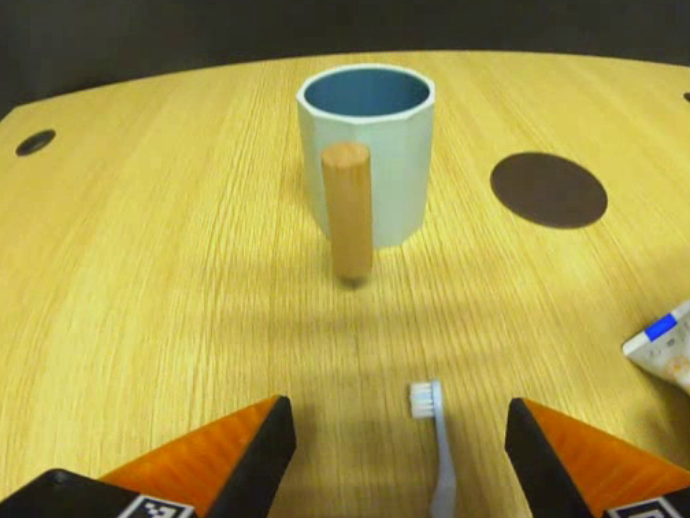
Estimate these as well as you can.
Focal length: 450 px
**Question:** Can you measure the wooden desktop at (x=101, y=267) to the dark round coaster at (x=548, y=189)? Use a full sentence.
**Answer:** distance from the wooden desktop at (x=101, y=267) to the dark round coaster at (x=548, y=189) is roughly 309 mm

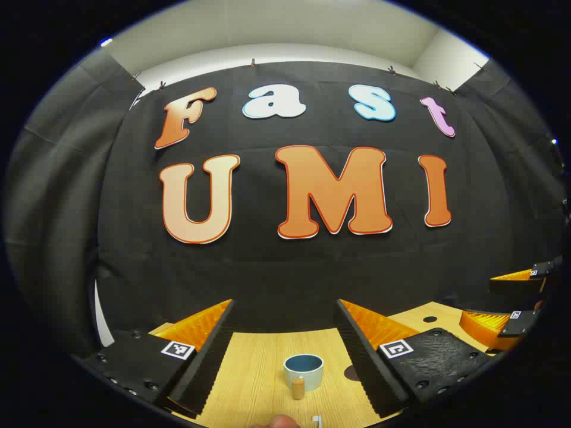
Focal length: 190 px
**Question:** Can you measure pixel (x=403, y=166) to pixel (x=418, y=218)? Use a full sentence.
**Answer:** distance from pixel (x=403, y=166) to pixel (x=418, y=218) is roughly 212 mm

